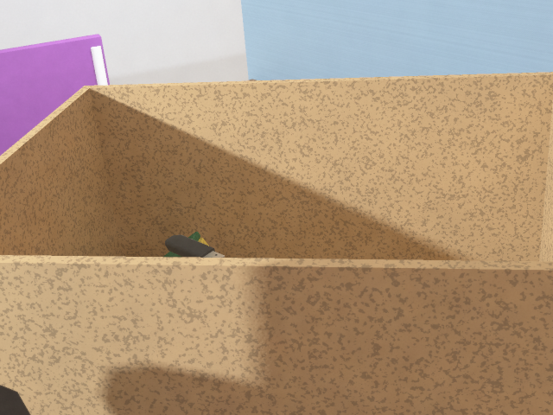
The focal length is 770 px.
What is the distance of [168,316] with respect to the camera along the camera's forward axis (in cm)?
39.9

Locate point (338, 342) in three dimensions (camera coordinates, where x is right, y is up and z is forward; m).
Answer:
(0.031, -0.068, 0.390)

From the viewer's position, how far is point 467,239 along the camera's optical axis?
2.225ft

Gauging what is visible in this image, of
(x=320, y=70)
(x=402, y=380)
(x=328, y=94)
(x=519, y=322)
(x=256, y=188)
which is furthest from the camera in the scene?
(x=320, y=70)

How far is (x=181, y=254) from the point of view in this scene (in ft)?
1.958

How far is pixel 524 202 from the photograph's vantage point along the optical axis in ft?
2.145

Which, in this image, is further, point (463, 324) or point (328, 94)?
point (328, 94)

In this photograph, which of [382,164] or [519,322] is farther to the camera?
[382,164]

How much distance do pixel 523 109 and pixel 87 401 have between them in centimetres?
40.1

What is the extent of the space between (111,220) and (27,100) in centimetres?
154.4

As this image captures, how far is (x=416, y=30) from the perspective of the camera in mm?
1059

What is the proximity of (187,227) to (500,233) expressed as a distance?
0.282m

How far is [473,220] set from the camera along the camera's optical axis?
26.32 inches

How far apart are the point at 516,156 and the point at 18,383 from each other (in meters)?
0.422

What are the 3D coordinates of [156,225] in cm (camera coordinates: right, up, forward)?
(-11.2, -1.7, 72.2)

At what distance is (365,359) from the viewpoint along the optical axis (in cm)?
39.2

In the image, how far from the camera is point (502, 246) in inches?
26.61
